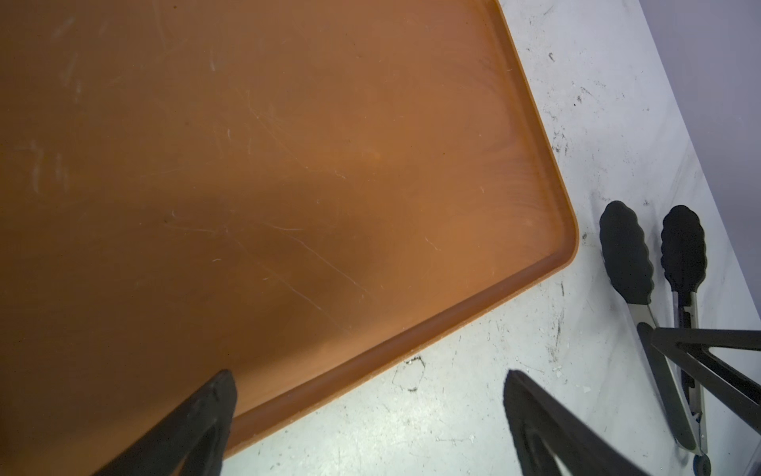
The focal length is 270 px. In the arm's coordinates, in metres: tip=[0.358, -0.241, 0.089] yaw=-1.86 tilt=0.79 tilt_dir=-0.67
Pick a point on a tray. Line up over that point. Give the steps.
Tray: at (569, 246)
Going straight down, the gripper lands at: (329, 358)
Gap right in the picture ~ 0.214 m
Gap up in the picture ~ 0.074 m
Picture right, in the arm's axes = (cos(yaw), sin(yaw)) = (cos(-1.86), sin(-1.86)) = (-0.285, -0.958)
Picture up, in the arm's axes = (-sin(yaw), cos(yaw)) = (0.958, -0.285)
Move = gap right * picture right + gap up * picture up = 0.214 * (-0.285, -0.958) + 0.074 * (0.958, -0.285) = (0.010, -0.226) m
Goal = tip + move = (0.358, -0.241) + (0.010, -0.226) = (0.368, -0.467) m
Distance to move = sqrt(0.010**2 + (-0.226)**2) = 0.226 m
Lined up before the move (within 0.02 m)? 0.226 >= 0.02, so no
